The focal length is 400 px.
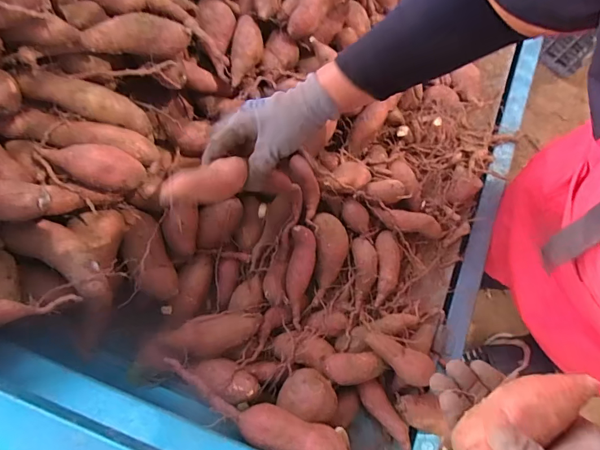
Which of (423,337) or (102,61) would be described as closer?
(102,61)

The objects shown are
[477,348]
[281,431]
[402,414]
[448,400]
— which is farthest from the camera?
[477,348]

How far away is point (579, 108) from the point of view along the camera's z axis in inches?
56.60

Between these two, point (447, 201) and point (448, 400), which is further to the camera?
point (447, 201)

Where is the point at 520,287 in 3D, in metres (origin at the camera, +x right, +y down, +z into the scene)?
(0.344, 0.097, 0.617)

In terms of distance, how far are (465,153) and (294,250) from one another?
344 millimetres

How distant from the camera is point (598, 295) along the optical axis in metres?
0.385

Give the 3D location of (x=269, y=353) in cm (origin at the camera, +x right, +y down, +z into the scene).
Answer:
(-4.4, 18.5, 57.5)

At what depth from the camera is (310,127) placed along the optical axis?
42.9 centimetres

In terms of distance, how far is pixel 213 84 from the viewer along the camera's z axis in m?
0.618

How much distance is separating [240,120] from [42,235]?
9.80 inches

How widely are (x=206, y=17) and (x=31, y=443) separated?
0.554 m

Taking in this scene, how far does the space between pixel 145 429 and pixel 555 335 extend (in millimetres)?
555

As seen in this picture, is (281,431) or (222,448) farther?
(281,431)

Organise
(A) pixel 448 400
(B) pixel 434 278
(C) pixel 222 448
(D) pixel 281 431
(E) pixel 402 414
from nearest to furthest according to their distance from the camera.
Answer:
(A) pixel 448 400
(C) pixel 222 448
(D) pixel 281 431
(E) pixel 402 414
(B) pixel 434 278

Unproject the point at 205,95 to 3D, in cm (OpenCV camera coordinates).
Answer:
(-14.8, -20.5, 62.7)

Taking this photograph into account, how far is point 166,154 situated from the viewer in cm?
60.5

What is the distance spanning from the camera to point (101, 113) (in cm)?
47.0

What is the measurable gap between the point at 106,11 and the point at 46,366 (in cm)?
41.7

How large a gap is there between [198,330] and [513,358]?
0.914 metres

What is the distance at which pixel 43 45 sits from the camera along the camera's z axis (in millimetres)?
441

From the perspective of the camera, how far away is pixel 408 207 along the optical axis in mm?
637

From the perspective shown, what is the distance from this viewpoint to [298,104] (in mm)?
425
